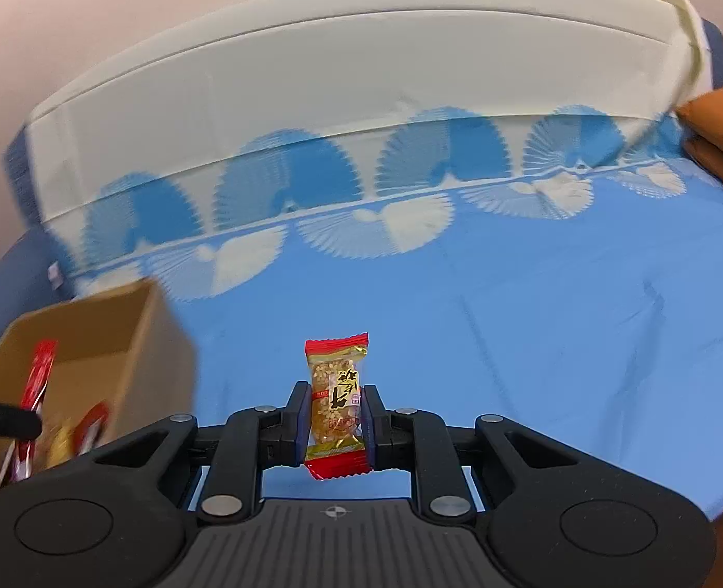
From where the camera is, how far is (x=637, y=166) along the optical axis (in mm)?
664

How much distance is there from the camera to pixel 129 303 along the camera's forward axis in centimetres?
42.2

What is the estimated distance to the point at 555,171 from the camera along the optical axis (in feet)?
2.211

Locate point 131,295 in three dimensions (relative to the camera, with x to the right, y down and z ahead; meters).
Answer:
(-0.280, 0.000, 0.415)

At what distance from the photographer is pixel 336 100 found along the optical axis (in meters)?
0.602

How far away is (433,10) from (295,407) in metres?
0.700

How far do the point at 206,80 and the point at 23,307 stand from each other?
0.514 m

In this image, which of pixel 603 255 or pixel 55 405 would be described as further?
pixel 603 255

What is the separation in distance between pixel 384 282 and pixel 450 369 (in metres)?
0.171

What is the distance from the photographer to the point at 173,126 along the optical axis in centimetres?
57.5

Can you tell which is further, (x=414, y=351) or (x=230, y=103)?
(x=230, y=103)

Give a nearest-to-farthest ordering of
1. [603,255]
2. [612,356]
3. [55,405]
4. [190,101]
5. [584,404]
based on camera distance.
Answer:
[584,404]
[612,356]
[55,405]
[603,255]
[190,101]

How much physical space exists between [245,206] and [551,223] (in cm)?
52.4

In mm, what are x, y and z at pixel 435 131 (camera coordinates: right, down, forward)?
(134, -289, 644)

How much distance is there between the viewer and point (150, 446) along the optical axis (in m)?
0.074

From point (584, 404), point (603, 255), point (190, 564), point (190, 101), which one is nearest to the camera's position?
point (190, 564)

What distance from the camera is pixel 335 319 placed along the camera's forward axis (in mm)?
492

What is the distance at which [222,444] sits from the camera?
0.248ft

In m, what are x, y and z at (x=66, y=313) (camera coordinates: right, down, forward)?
(-0.400, 0.025, 0.417)

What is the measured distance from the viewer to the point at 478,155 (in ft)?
2.199

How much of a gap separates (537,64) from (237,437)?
0.785m

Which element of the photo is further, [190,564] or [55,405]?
[55,405]

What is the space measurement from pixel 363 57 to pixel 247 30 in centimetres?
20.3
